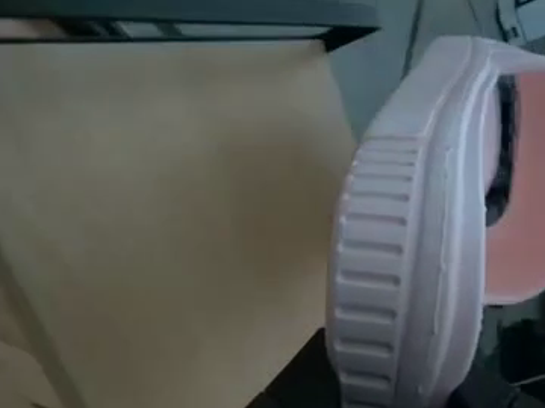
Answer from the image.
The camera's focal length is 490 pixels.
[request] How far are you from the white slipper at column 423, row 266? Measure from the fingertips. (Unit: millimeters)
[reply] 38 millimeters
